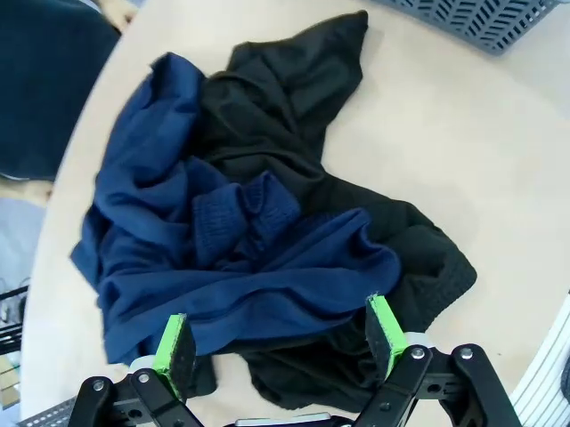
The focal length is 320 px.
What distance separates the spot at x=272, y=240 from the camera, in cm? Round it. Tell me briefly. The spot at x=272, y=240 has a depth from the camera of 24 centimeters.
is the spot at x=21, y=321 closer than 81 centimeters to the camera no
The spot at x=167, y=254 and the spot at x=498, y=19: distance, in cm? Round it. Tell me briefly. The spot at x=167, y=254 and the spot at x=498, y=19 are 33 centimeters apart.
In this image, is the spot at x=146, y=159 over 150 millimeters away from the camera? yes
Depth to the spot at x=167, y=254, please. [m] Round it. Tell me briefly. The range from the camera to the spot at x=167, y=254 is 0.21 meters.
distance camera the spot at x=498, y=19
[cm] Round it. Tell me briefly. The distance from the camera to the spot at x=498, y=19 is 19 centimeters.
